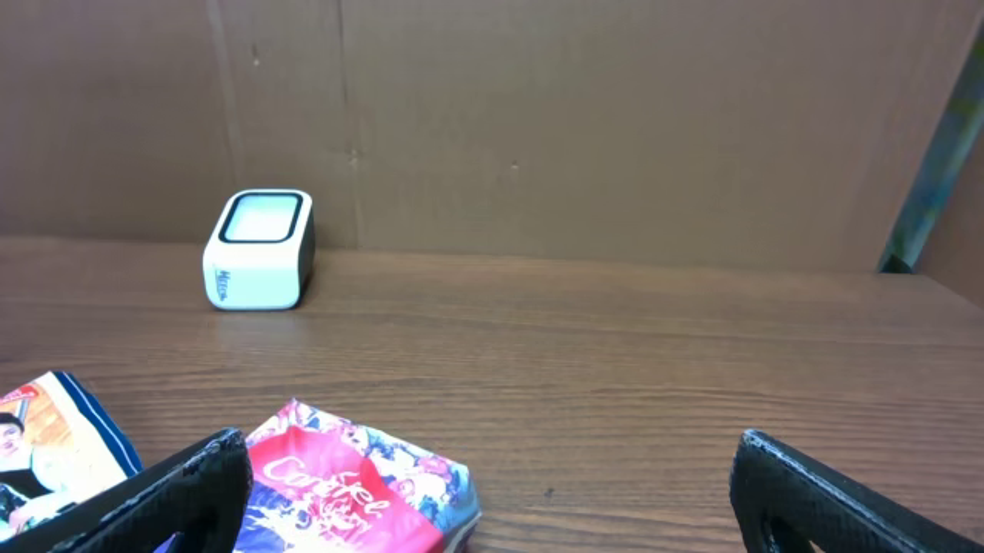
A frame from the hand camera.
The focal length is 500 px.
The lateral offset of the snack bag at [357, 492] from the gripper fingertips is 0.061 meters to the left.
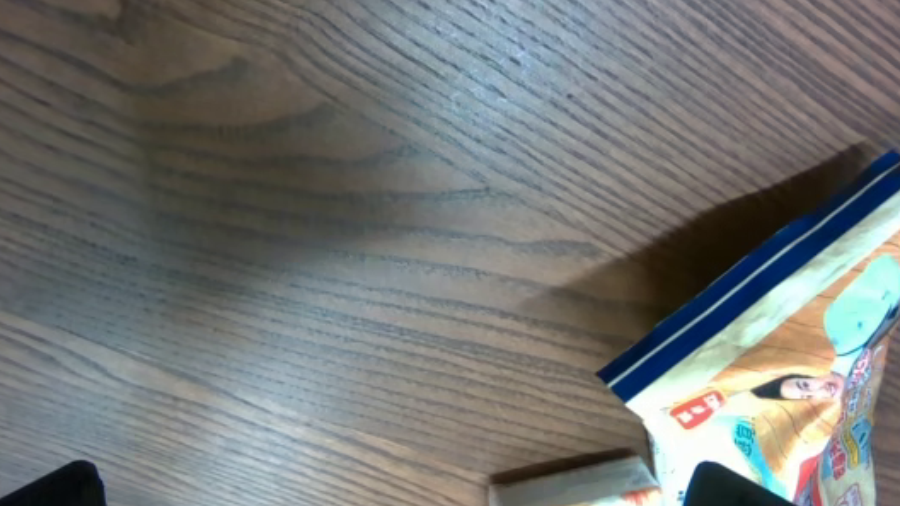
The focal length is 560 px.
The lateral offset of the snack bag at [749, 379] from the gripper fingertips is 0.135 meters to the right.
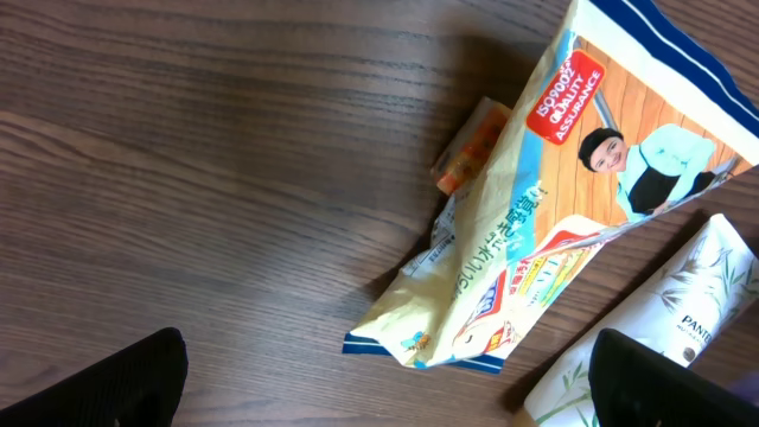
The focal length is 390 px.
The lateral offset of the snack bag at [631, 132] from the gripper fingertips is 0.095 meters to the right.
